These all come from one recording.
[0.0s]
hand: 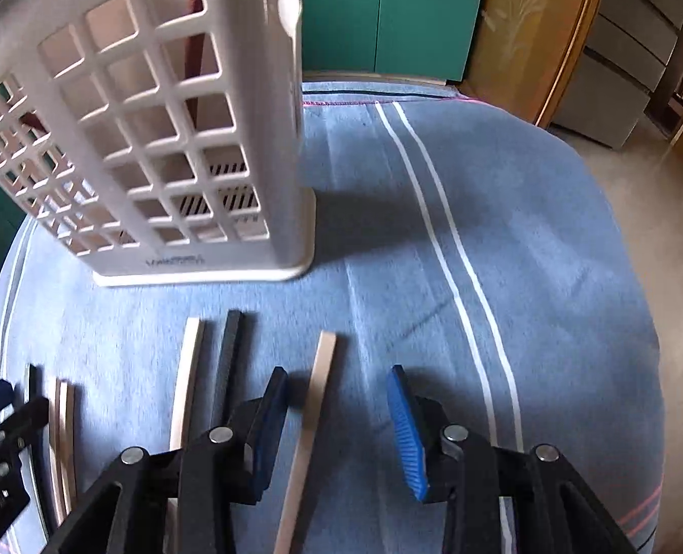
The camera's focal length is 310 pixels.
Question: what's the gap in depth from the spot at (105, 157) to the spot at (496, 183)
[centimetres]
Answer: 10.4

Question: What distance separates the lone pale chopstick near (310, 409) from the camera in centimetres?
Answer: 11.9

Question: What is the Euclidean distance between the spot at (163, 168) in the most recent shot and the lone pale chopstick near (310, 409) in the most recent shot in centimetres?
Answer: 10.6

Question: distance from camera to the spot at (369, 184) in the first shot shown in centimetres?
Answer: 17.7

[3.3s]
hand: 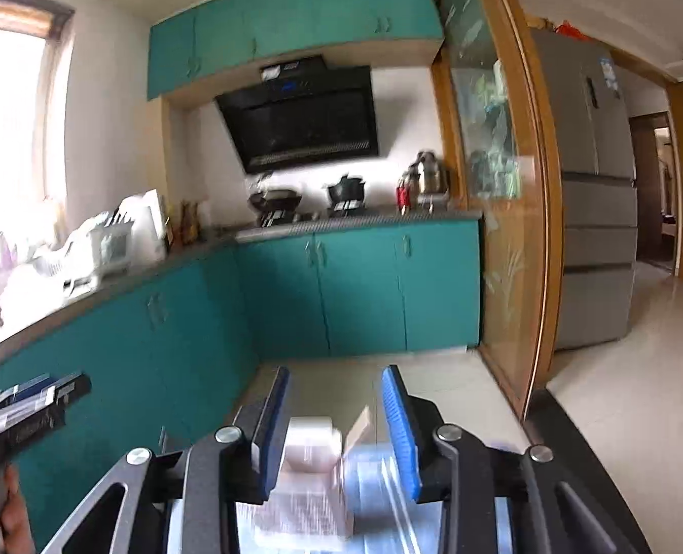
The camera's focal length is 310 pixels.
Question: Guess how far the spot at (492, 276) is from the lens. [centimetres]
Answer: 142.6

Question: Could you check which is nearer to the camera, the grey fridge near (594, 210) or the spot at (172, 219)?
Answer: grey fridge near (594, 210)

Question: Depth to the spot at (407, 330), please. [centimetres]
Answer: 164.8

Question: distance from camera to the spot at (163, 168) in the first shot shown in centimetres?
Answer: 8.5

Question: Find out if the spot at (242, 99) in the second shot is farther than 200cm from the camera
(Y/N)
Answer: N.

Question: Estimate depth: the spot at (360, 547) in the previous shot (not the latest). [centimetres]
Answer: 9.1

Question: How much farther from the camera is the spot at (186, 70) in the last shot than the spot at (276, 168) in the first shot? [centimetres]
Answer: 132.9

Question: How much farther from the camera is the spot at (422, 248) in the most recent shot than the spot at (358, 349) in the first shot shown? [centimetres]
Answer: 140.1

